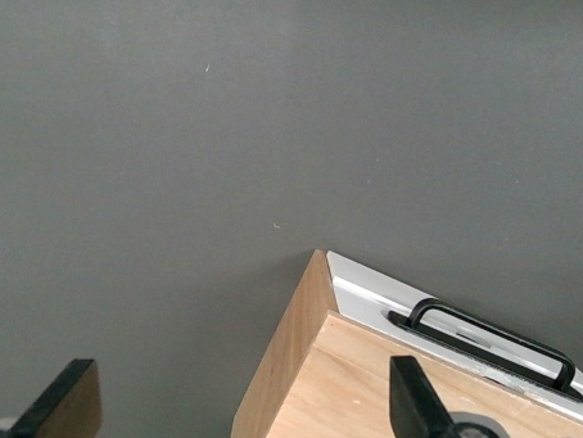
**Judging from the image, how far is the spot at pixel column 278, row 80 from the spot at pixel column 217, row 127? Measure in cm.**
approx 9.1 centimeters

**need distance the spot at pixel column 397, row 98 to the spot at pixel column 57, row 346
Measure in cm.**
Close to 53.3 centimeters.

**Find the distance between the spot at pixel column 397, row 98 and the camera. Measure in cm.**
Close to 58.5 centimeters.

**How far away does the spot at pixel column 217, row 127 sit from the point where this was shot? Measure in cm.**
About 59.1 centimeters from the camera.

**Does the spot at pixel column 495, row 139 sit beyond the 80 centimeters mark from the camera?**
no

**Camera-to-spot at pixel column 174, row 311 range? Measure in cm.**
Somewhere near 63.5 centimeters.

